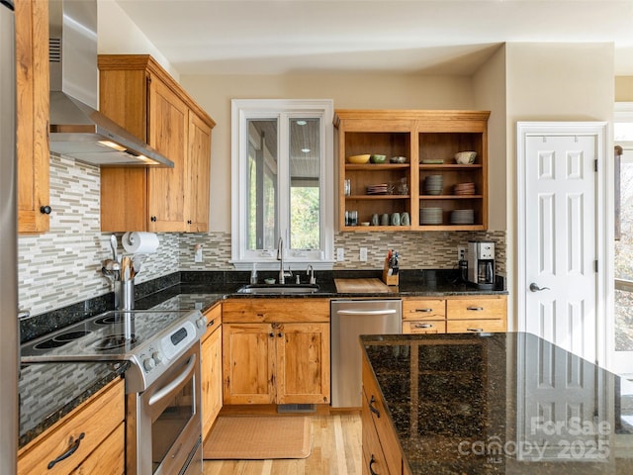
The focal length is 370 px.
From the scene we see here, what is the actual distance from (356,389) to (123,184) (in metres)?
2.12

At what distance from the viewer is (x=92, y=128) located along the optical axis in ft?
4.71

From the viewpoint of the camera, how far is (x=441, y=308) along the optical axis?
2.76 meters

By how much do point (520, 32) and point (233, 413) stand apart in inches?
140

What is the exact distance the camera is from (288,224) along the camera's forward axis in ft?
10.9

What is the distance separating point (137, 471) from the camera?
4.41ft

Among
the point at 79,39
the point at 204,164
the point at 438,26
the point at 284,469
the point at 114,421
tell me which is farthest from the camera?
the point at 204,164

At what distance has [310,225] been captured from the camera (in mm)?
3336

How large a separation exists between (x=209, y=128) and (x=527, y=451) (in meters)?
3.17

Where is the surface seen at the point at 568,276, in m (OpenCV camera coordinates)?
(1.93, 0.30, 2.82)

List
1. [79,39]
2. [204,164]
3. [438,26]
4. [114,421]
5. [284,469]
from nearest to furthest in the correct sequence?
[114,421], [79,39], [284,469], [438,26], [204,164]

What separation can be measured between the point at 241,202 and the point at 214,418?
1.74 metres

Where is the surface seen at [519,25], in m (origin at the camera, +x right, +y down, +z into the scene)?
(1.43, -1.50, 2.59)

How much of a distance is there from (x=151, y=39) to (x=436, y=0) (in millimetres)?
2038

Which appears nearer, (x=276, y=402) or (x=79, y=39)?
(x=79, y=39)

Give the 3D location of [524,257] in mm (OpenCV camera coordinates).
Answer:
(1591, 155, 2807)

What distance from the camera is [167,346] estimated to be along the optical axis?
63.4 inches

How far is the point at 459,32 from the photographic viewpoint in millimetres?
2662

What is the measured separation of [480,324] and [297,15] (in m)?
2.55

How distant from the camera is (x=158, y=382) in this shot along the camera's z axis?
4.93ft

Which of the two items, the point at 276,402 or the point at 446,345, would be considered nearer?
the point at 446,345

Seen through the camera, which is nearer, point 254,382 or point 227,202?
point 254,382

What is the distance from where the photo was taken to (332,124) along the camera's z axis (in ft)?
10.9
